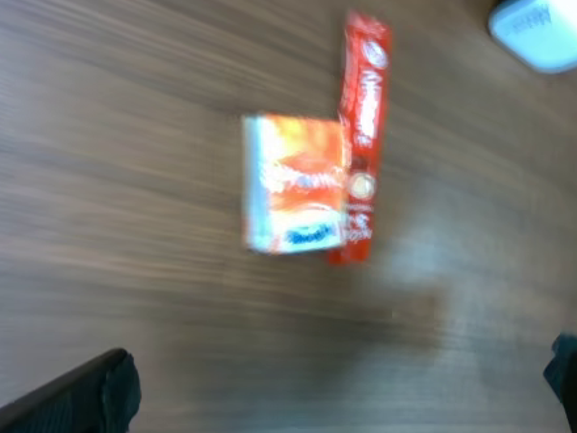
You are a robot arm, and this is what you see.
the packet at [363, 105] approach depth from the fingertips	20.5 cm
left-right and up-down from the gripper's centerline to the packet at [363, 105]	right: 0.8 cm, up: 1.8 cm
